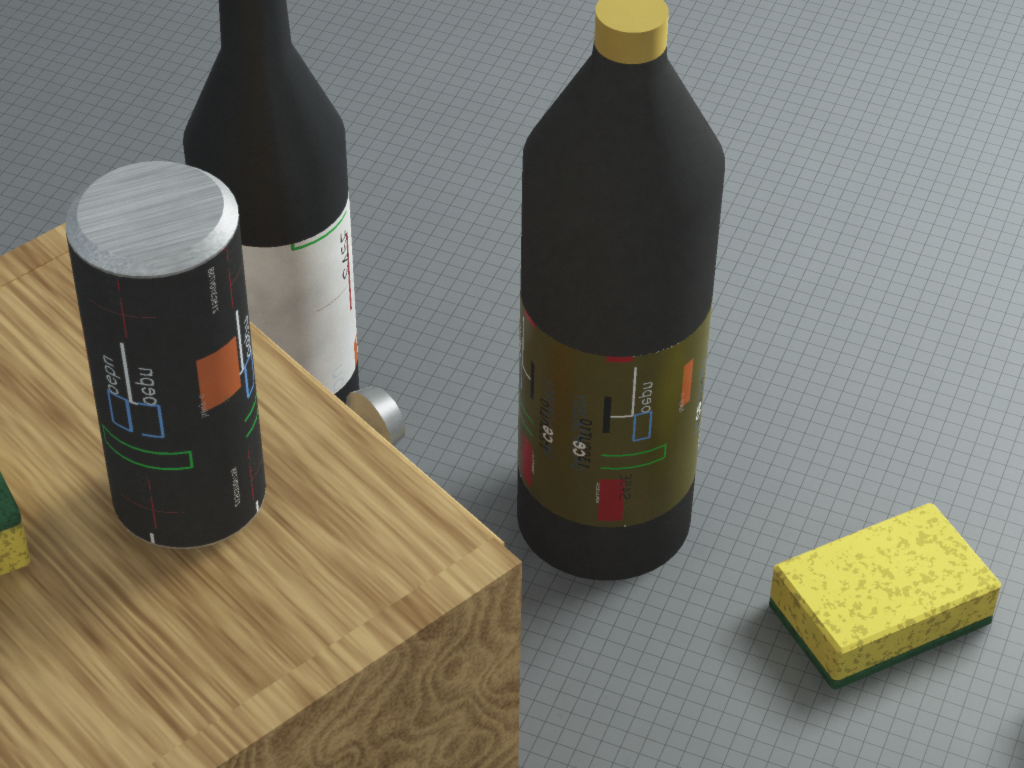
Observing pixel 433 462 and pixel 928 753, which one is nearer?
pixel 928 753

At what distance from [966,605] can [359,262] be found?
1.320ft

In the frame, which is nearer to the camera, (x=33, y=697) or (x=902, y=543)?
(x=33, y=697)

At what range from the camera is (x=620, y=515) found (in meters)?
1.096

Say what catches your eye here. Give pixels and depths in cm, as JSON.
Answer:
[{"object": "bottle", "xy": [615, 304], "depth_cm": 99.8}]

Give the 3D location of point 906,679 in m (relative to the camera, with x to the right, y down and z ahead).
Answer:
(0.187, 0.140, 1.089)

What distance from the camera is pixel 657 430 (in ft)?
3.480

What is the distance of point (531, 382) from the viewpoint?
41.88 inches

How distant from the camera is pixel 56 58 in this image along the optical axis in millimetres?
1421

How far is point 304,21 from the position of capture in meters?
1.449

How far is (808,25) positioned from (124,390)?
81.9 cm

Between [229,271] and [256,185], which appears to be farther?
[256,185]

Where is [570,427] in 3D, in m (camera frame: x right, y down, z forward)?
(0.027, 0.020, 1.059)

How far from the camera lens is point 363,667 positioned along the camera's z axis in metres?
0.749

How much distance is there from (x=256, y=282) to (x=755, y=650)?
0.972 ft

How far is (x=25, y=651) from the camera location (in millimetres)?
753

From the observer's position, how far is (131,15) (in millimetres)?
1452

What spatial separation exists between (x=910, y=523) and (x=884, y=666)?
2.90 inches
